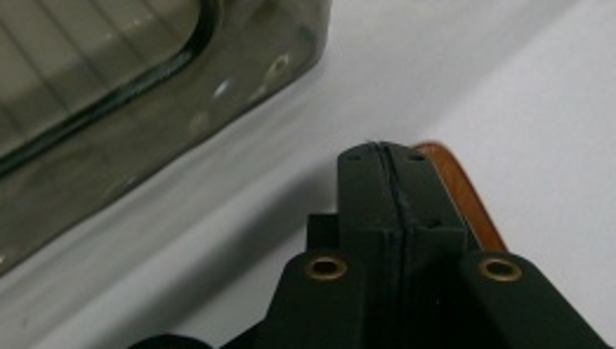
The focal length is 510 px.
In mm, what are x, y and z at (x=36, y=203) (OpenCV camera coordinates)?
(-49, 5, 96)

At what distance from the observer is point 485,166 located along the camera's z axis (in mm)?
123

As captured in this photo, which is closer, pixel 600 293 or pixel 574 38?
pixel 600 293

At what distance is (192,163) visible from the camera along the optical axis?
0.121m

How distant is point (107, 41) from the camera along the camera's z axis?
0.129 m

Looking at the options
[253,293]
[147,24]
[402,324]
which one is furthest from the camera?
[147,24]

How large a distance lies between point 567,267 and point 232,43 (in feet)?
0.291

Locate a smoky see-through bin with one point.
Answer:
(74, 69)

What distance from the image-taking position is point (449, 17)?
140 mm

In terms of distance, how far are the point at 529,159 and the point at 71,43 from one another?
0.117 m

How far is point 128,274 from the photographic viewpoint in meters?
0.112

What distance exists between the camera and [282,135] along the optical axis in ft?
0.409

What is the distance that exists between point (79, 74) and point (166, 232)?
4.6 cm

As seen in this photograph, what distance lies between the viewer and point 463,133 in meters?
0.127

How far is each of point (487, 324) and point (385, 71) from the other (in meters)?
0.084

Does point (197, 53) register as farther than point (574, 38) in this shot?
No

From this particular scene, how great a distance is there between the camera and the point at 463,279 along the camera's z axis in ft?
0.225

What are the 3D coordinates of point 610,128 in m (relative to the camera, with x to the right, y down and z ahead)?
(0.079, -0.012, 0.129)

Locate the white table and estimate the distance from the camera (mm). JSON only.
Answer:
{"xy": [569, 107], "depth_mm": 131}

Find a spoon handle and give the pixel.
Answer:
[461, 189]
